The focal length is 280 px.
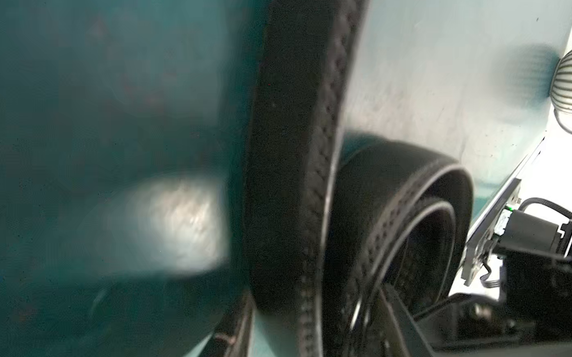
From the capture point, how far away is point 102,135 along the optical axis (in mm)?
59

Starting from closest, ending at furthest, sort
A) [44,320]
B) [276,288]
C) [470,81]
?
[44,320], [276,288], [470,81]

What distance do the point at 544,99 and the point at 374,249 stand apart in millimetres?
516

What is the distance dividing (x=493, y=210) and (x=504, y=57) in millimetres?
220

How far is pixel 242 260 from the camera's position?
0.096 meters

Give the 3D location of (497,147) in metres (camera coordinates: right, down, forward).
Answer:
(0.231, -0.032, 0.282)

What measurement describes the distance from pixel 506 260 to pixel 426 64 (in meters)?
0.124

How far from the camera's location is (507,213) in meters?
0.389

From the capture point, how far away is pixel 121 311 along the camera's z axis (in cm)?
7.5

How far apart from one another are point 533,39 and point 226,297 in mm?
358

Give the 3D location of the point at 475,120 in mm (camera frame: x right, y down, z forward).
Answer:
(144, -41, 196)

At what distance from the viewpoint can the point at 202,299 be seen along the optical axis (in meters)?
0.091

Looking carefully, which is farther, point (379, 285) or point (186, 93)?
point (379, 285)

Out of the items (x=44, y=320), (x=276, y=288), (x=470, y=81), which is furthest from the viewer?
(x=470, y=81)

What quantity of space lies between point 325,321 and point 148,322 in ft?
0.171

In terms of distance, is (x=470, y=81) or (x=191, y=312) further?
(x=470, y=81)

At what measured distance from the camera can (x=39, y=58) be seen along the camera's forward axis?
0.050 metres

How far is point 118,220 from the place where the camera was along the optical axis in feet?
0.221

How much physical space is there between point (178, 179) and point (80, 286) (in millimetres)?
30

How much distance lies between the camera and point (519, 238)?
1.179 feet

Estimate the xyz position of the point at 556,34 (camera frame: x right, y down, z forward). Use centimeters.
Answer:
(36.2, -18.0, 32.9)

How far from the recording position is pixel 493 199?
1.131 feet

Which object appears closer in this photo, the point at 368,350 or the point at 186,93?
the point at 186,93
